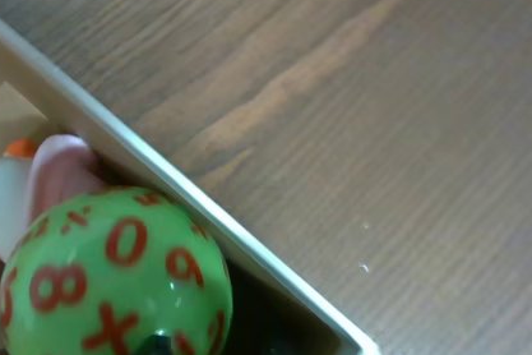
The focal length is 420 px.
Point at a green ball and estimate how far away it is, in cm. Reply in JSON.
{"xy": [116, 279], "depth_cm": 9.2}
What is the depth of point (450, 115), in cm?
21.4
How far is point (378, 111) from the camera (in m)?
0.213
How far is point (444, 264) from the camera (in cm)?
19.9
